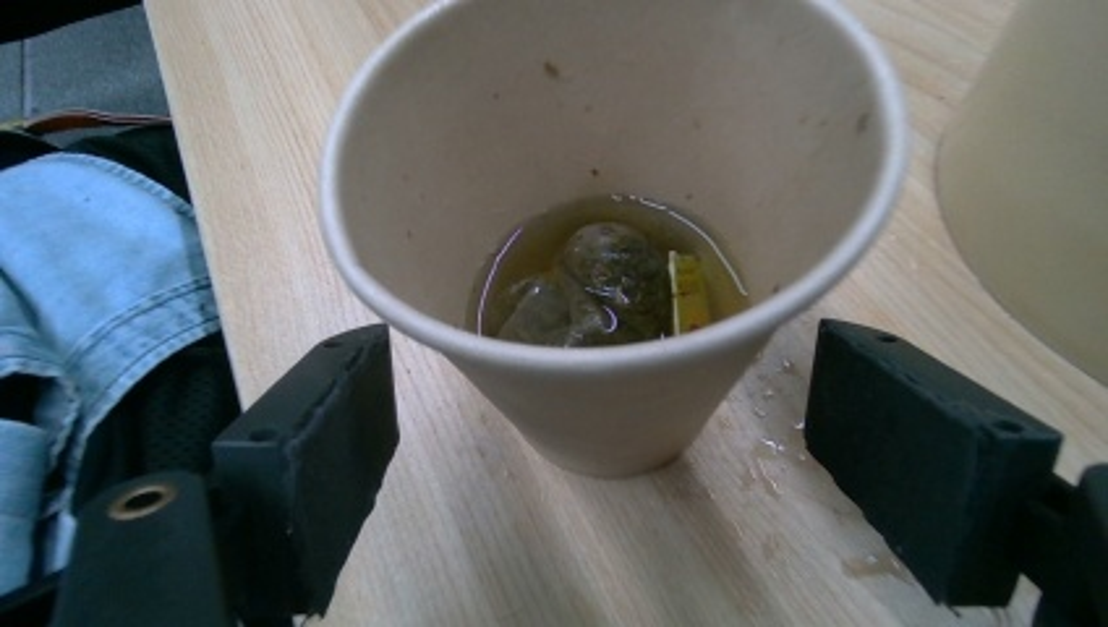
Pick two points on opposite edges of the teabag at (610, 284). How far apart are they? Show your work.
Physical size ≈ 3.2 cm
Edges: (518, 284), (667, 284)
Size in pixels = 667 − 518 = 149 px
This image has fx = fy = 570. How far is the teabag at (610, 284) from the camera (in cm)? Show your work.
Distance from the camera = focal length × physical size / size in pixels = 570 × 3.2 / 149 = 12.2 cm
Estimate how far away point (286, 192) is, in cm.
18.6
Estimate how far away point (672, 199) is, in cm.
12.3
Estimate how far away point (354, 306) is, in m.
0.161
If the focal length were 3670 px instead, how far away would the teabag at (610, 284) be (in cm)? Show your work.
Distance from the camera = focal length × physical size / size in pixels = 3670 × 3.2 / 149 = 78.8 cm
